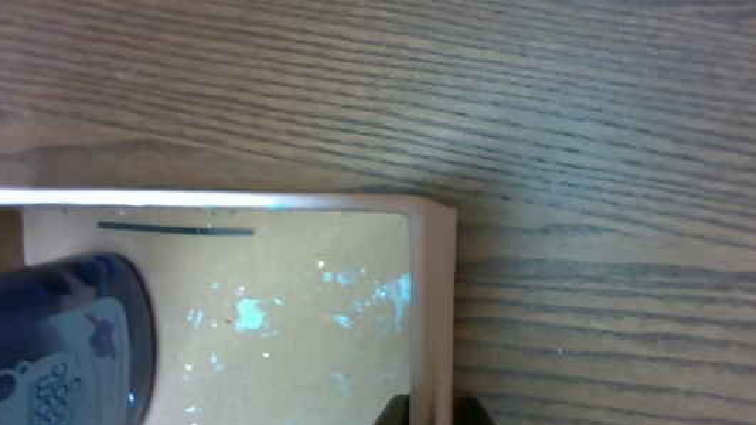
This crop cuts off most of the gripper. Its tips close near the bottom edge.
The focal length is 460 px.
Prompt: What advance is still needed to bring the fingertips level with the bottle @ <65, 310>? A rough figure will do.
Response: About 6 cm.

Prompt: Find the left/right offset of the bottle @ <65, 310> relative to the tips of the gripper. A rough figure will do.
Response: 12 cm to the left.

